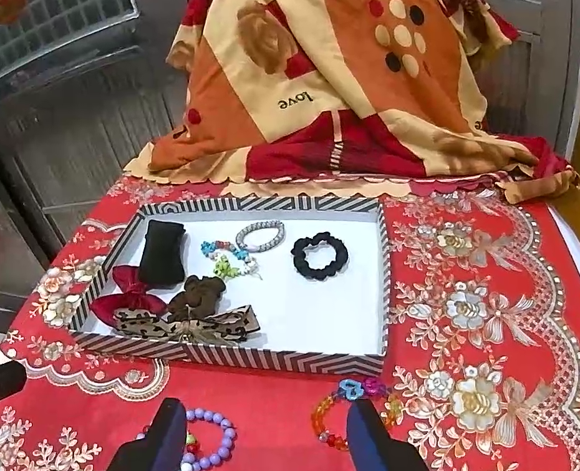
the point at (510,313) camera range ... 0.357 meters
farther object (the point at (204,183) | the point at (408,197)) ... the point at (204,183)
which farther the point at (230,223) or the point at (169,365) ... the point at (230,223)
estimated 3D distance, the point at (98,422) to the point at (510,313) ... 0.437 meters
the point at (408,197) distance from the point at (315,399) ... 0.331 meters
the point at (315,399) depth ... 0.311 meters
